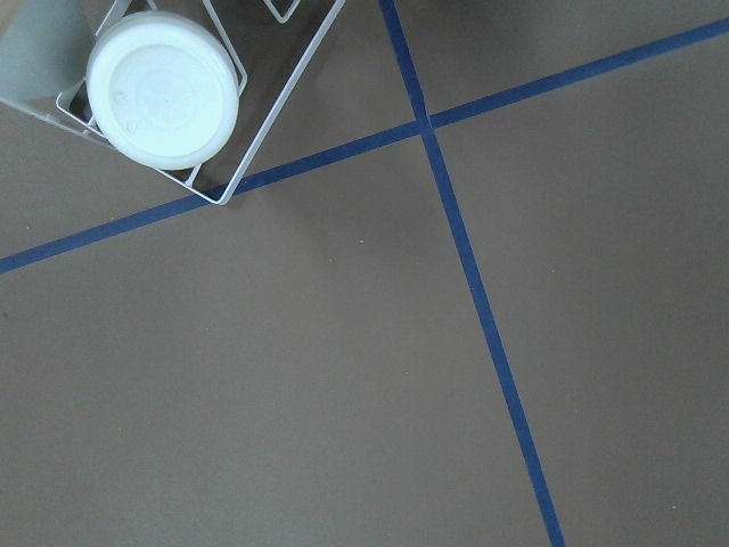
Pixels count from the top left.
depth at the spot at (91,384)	39.0 centimeters
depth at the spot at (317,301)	38.4 centimeters
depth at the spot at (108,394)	39.0 centimeters
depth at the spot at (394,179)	37.7 centimeters
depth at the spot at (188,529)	39.6 centimeters
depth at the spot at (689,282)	37.9 centimeters
